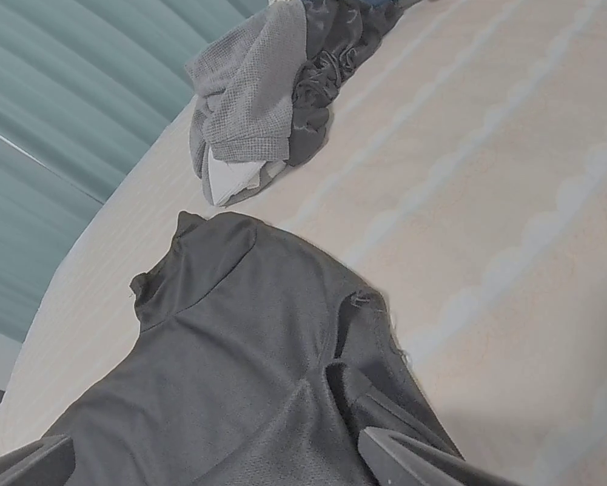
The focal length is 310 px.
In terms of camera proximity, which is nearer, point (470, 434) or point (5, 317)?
point (470, 434)

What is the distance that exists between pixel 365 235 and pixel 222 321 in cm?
13.0

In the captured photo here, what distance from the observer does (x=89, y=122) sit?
4.064ft

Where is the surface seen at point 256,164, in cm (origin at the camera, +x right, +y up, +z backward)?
(-4.4, 7.7, -30.8)

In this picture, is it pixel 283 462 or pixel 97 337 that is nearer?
pixel 283 462

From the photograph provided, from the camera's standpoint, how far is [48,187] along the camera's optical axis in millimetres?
1298

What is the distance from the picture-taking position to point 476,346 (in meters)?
0.140

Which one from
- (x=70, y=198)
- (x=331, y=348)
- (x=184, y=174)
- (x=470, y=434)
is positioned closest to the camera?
(x=470, y=434)

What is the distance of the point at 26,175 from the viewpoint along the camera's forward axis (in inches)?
47.78

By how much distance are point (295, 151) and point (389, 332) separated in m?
0.210

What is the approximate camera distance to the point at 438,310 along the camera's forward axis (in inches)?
6.37

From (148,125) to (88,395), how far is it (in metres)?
1.398

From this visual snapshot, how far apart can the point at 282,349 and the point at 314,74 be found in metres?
0.301

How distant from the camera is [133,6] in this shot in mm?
1073

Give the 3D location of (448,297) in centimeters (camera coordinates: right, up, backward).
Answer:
(7.6, -2.6, -16.2)

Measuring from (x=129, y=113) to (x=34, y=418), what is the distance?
53.71 inches

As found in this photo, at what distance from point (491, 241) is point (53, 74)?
1.687 meters

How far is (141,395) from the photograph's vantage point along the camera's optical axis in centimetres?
25.3

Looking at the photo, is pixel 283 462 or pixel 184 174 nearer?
pixel 283 462

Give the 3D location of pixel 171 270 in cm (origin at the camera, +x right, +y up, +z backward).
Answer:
(-15.5, -3.1, -35.2)

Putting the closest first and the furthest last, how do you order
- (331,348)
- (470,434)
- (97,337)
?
(470,434) → (331,348) → (97,337)

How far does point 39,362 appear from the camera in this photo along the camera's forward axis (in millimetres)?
595

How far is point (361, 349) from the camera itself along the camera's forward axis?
170mm
